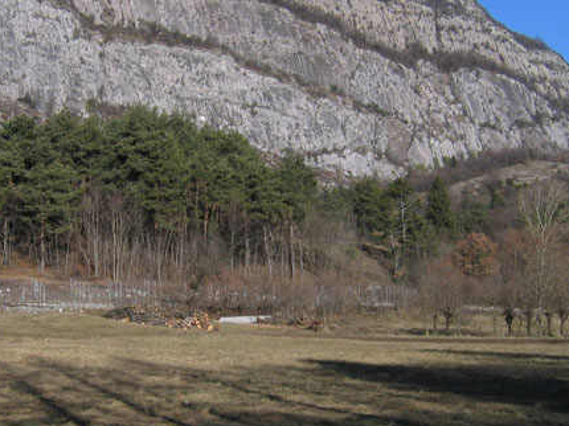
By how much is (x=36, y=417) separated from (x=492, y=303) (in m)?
36.6

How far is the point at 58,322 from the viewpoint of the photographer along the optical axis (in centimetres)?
3721

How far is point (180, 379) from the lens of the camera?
17.5 m

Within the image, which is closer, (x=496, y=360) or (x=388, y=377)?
(x=388, y=377)

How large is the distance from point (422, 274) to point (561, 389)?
119 feet

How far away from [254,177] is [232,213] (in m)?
3.97

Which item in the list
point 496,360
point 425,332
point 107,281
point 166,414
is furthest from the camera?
point 107,281

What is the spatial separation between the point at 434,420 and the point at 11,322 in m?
28.8

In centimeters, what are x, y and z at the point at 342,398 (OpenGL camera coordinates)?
(118, -387, -1492)

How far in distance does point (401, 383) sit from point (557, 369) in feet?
18.2

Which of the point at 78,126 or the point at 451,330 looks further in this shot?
the point at 78,126

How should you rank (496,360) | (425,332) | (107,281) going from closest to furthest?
(496,360), (425,332), (107,281)

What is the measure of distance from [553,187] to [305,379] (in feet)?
97.5

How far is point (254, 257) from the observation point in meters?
64.7

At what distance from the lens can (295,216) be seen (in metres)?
66.8

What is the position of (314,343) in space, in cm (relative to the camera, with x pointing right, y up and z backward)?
(127, -572, -3136)

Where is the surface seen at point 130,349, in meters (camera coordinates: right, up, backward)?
(-5.54, -4.93, -25.13)

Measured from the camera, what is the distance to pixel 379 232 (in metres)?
79.7

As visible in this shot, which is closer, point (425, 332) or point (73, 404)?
point (73, 404)

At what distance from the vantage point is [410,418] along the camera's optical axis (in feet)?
41.9

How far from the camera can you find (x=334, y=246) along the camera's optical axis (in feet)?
210

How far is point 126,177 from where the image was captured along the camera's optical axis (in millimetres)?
58966

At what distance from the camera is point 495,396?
51.2 feet
